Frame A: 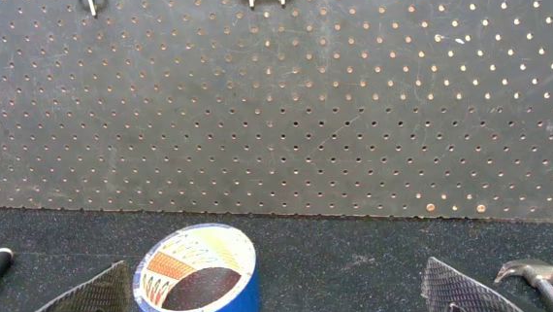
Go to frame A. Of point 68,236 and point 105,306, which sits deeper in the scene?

Point 68,236.

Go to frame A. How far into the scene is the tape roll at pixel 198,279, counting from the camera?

Approx. 28.6 centimeters.

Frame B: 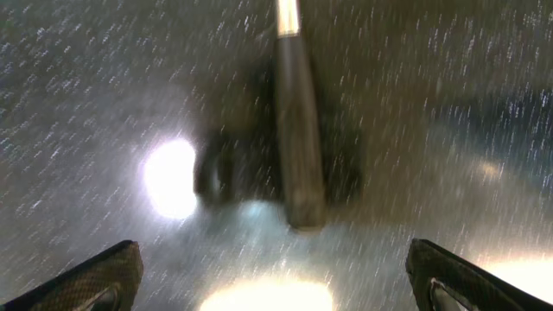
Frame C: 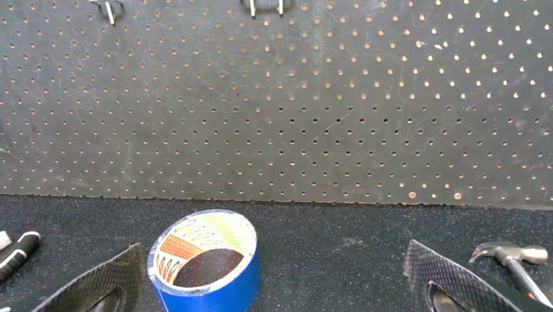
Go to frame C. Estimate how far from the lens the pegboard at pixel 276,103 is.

Approx. 31.7 centimeters.

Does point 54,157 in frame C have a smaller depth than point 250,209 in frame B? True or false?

False.

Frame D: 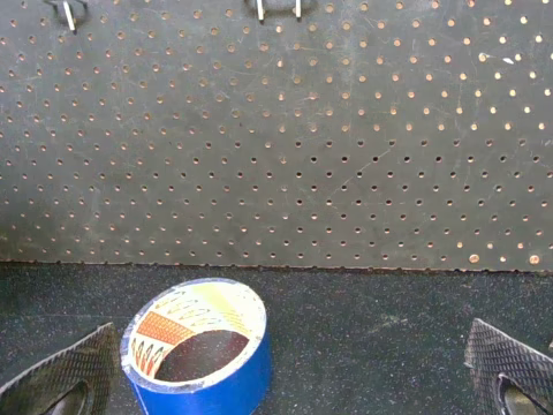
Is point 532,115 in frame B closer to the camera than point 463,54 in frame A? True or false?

True.

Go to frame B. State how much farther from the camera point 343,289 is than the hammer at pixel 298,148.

Approx. 2.7 centimeters.

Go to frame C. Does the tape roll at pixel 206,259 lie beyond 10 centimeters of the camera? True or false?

True.

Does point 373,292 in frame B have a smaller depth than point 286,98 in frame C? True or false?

True.

